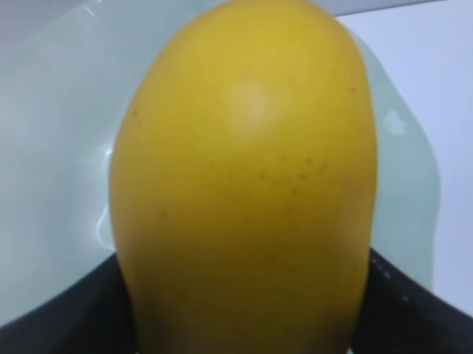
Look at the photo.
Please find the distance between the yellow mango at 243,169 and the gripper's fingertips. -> 62mm
